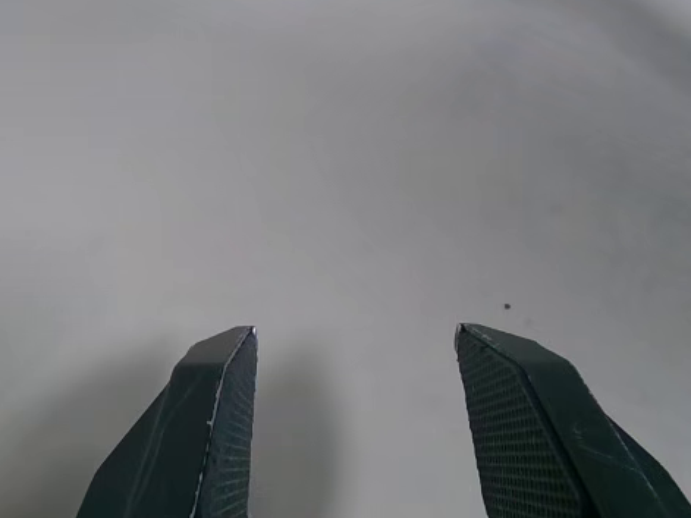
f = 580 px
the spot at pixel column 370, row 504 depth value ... 10.4 centimeters.
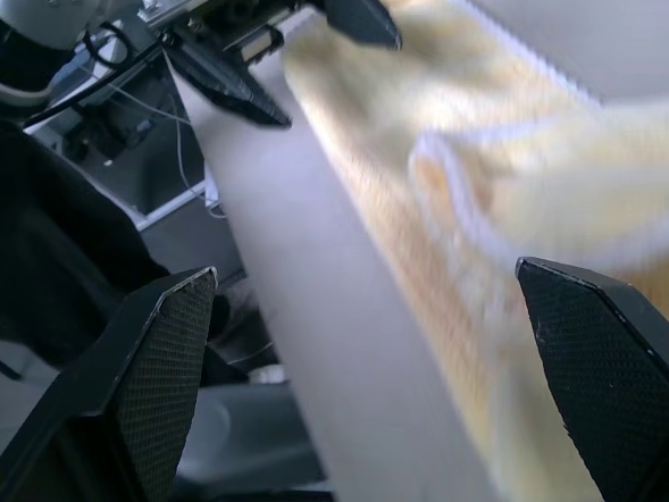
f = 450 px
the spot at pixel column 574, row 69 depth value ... 22.1 centimeters.
